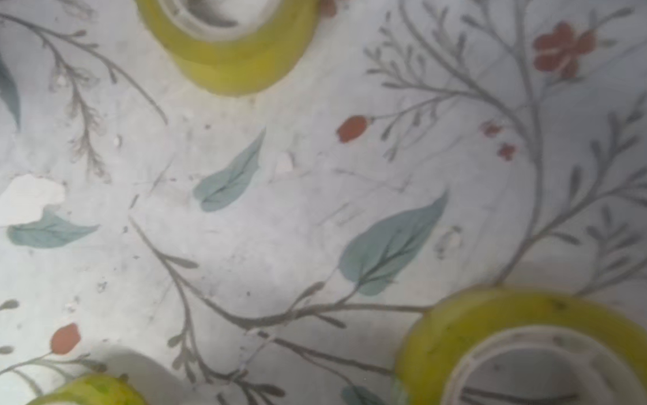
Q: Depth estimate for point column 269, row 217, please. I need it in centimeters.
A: 11 centimeters or so.
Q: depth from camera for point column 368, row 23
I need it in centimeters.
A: Somewhere near 11 centimeters.
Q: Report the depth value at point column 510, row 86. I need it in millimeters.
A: 112 millimeters from the camera.
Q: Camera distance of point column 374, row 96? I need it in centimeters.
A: Around 11 centimeters.
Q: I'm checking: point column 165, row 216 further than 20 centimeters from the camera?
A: No
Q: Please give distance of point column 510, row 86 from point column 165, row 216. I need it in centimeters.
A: My estimate is 9 centimeters.
